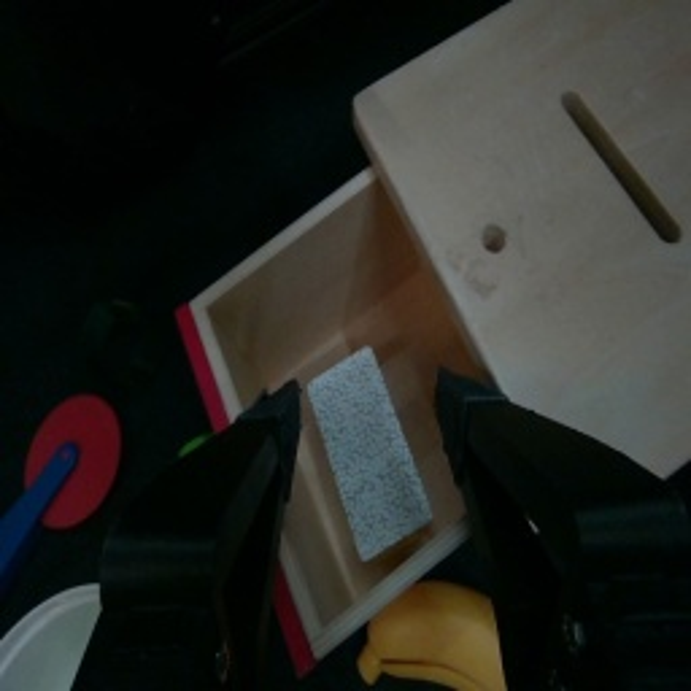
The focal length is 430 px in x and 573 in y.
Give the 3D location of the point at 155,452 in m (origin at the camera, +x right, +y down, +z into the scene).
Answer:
(-0.125, 0.053, 0.275)

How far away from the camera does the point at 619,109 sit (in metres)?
0.171

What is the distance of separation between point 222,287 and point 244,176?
7.17 inches

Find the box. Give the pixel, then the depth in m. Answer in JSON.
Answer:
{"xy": [541, 190], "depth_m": 0.164}

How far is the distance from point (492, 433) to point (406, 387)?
150 mm

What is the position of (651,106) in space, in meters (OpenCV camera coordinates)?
(0.124, -0.072, 0.171)

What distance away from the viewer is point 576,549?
0.074 m

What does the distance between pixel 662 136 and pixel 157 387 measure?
0.969ft

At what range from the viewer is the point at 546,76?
18.0 cm

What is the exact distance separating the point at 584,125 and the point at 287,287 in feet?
0.458

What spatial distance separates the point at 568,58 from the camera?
0.595 feet

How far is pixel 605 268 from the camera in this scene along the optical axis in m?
0.152

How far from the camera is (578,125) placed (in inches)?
7.00

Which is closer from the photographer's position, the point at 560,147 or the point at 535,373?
the point at 535,373

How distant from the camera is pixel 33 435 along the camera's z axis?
0.941 ft

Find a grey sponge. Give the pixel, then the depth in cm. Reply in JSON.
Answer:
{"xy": [368, 465], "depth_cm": 20.6}

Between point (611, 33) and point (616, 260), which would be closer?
point (616, 260)

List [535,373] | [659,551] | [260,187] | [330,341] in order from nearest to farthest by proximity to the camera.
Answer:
[659,551] < [535,373] < [330,341] < [260,187]

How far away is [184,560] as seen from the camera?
71mm
